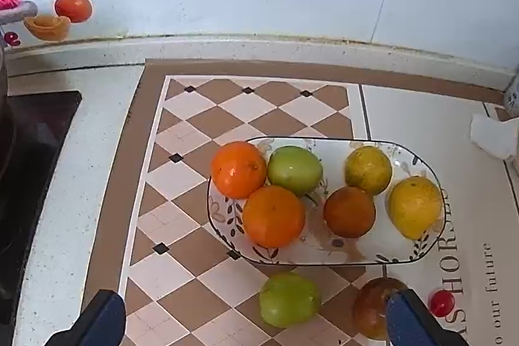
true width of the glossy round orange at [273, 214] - 2.4 inches
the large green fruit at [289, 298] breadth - 2.3 inches
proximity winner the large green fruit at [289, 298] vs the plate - the large green fruit
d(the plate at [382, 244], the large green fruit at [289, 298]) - 5.3 inches
